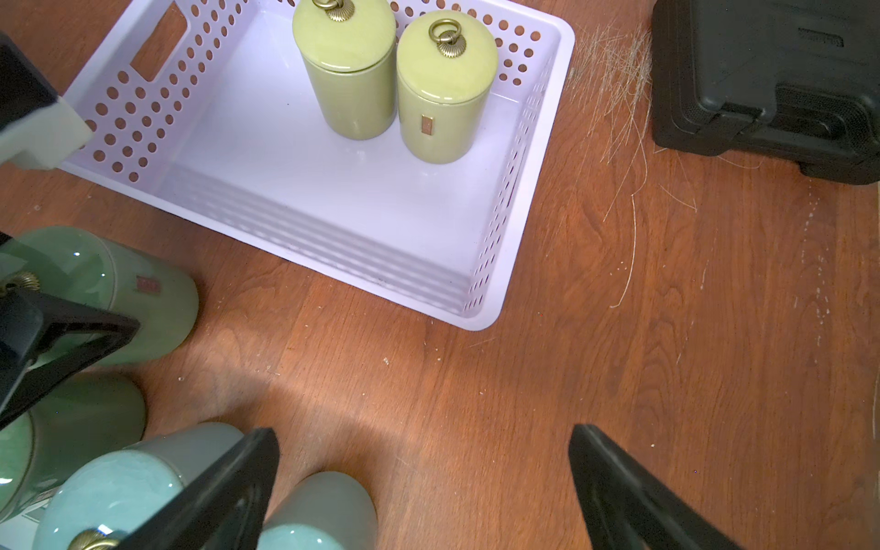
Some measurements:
Relative to where the gripper currently aims, the glossy green cylindrical tea canister seen at column 62, row 262 lies 213 millimetres left and 12 millimetres up.
The estimated depth of the yellow-green tea canister seen at column 447, row 50 from the camera is 225 millimetres.
Lining the jaws up with the yellow-green tea canister seen at column 447, row 50 requires a translation of 13 millimetres right and 121 millimetres up.
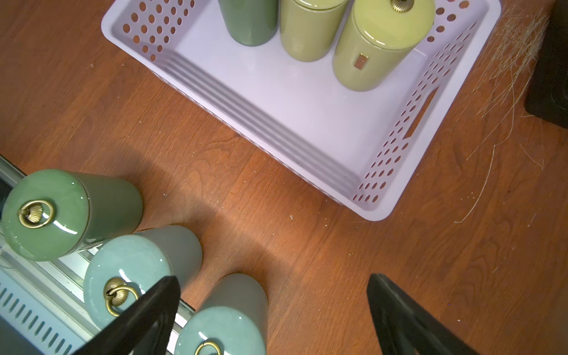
The estimated depth of the glossy green cylindrical tea canister seen at column 64, row 211 from the camera is 176 millimetres.
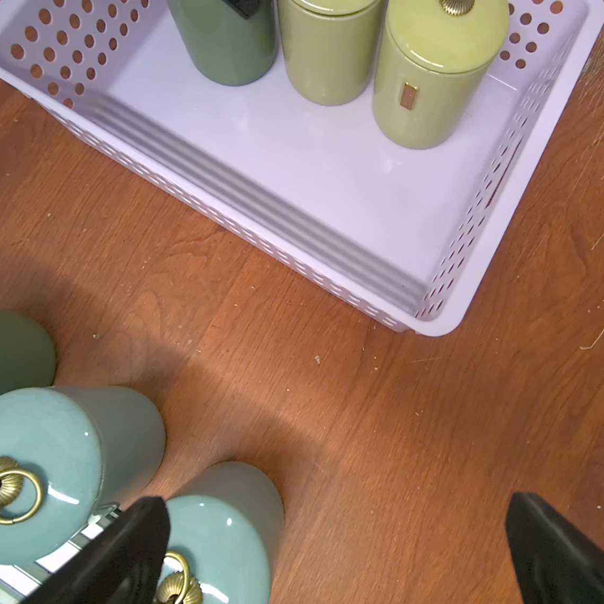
The estimated depth of the yellow-green tea canister seen at column 330, row 30 from the camera is 241 millimetres.
